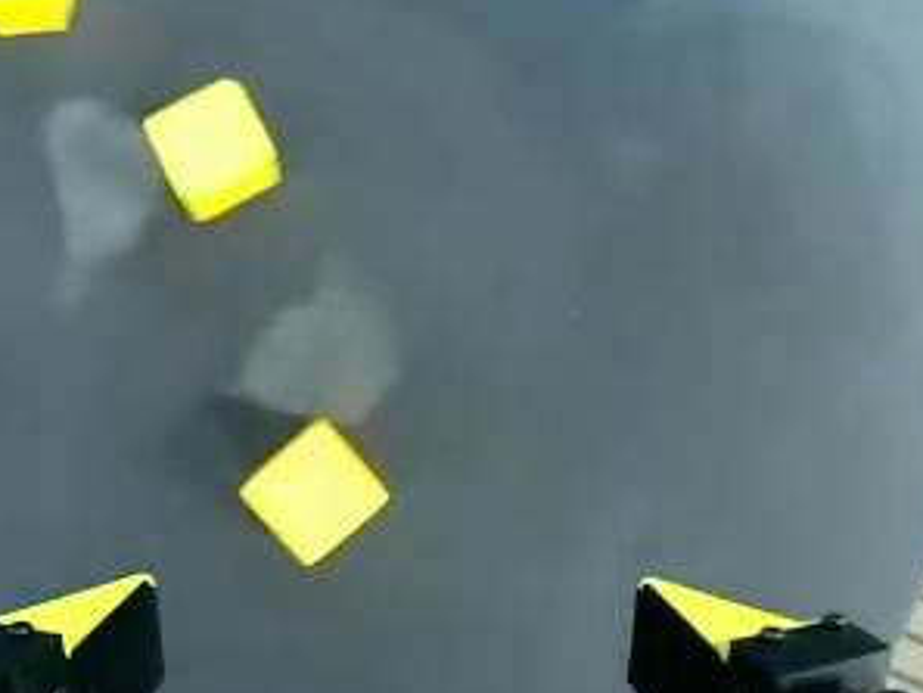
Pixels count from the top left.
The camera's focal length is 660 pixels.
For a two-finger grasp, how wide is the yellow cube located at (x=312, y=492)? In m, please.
Around 0.033 metres, I'd say.
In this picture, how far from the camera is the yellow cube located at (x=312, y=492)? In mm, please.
I'd estimate 183 millimetres.
